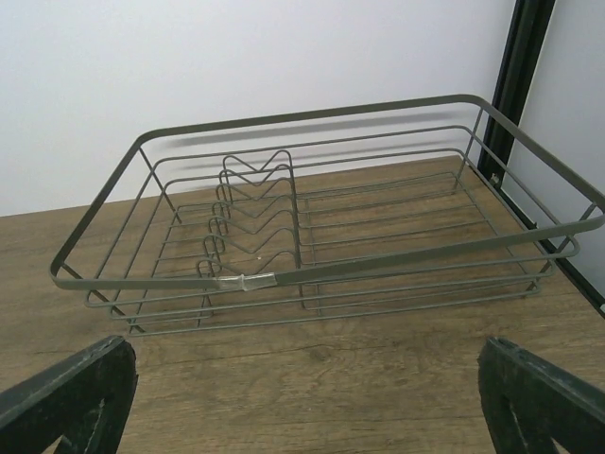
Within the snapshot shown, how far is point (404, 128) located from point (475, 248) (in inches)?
12.51

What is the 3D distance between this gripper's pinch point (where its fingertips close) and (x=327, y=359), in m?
0.23

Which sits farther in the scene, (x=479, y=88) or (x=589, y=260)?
(x=479, y=88)

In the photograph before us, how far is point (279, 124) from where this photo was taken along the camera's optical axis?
0.50 meters

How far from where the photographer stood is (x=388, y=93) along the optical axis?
0.48 m

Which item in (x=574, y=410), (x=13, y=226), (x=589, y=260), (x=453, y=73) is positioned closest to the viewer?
(x=574, y=410)

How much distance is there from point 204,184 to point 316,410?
368 mm

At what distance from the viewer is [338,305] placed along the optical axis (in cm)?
35.6

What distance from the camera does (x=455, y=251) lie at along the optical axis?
248 millimetres

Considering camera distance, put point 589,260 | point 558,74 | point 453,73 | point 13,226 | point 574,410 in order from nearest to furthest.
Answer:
point 574,410 < point 589,260 < point 558,74 < point 453,73 < point 13,226

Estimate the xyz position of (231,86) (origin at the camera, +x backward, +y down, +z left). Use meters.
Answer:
(-0.461, -0.176, 0.087)

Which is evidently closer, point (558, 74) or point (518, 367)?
point (518, 367)

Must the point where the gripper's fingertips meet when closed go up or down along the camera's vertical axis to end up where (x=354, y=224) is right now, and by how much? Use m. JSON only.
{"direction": "up", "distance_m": 0.037}

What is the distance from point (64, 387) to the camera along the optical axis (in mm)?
69

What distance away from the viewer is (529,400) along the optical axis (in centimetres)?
7.3

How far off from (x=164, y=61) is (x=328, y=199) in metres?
0.26

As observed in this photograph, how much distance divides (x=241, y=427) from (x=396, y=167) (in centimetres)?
40.1

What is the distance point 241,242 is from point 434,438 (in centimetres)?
28.2

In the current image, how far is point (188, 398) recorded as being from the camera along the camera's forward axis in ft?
0.98

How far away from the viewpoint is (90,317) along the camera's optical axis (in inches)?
14.75

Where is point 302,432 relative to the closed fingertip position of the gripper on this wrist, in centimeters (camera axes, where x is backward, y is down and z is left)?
(-17.3, 11.6, 0.1)

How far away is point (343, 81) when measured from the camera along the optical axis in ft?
1.54

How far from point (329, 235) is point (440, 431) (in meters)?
0.23

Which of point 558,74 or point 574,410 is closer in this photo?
point 574,410

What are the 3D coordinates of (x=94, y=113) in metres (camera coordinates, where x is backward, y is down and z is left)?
(-0.466, -0.144, 0.264)

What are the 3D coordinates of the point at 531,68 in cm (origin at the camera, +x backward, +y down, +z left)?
(-45.0, -19.5, -28.5)

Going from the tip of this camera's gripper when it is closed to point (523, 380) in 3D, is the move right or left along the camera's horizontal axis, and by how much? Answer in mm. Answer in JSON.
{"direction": "right", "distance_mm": 44}
